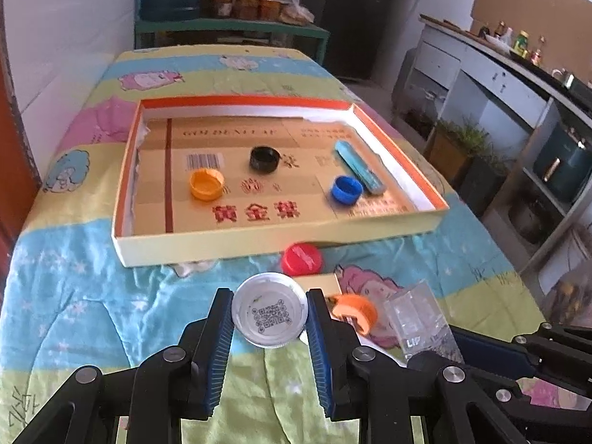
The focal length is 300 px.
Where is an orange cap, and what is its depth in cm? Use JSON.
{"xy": [206, 185], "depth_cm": 26.4}
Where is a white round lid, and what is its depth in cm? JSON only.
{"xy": [270, 317], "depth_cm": 11.7}
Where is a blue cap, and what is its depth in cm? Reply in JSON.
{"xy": [346, 190], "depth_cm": 29.7}
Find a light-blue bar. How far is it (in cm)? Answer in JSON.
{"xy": [359, 167], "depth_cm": 31.9}
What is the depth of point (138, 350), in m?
0.161
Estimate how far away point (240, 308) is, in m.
0.119
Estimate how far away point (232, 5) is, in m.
0.989
